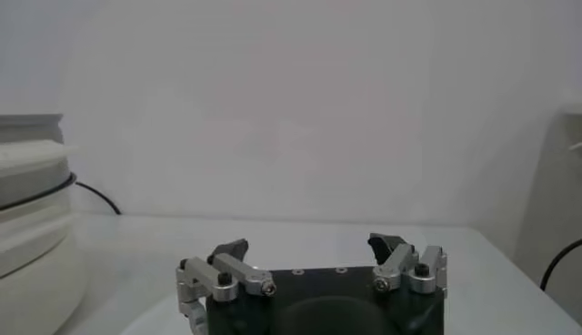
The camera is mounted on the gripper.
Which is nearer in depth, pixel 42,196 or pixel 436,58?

Pixel 42,196.

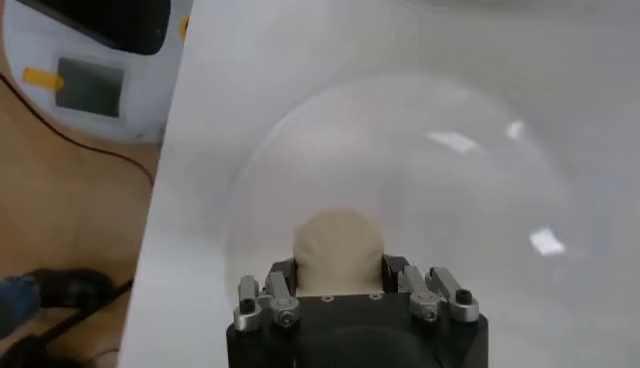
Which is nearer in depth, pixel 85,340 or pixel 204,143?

Pixel 204,143.

